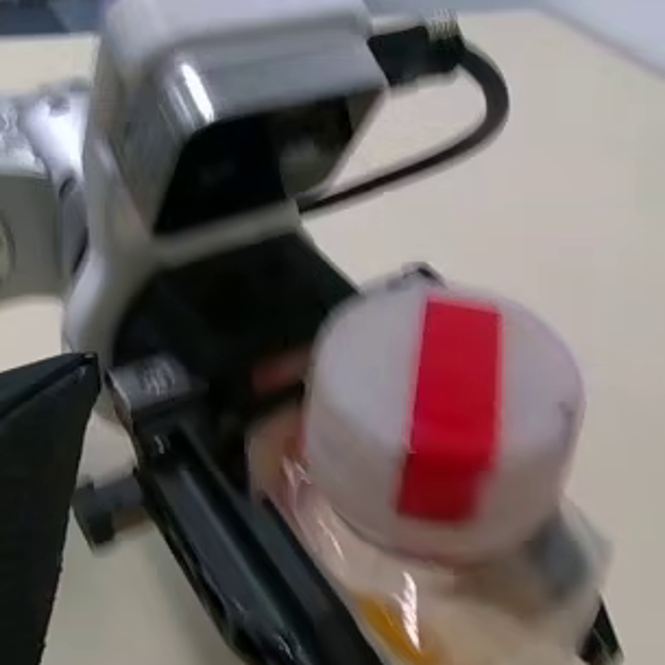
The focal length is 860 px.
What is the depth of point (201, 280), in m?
0.183
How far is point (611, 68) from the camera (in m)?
0.796
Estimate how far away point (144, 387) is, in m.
0.166
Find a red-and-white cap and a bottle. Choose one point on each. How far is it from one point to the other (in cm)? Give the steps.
Red-and-white cap: pixel (448, 395), depth ≈ 11.9 cm
Bottle: pixel (424, 458), depth ≈ 11.3 cm
Difference in the image plane ≈ 0.9 cm
Depth difference = 11.9 − 11.3 = 0.6 cm
Distance = √(difference in the image plane² + depth difference²) = √(0.9² + 0.6²) = 1.1 cm
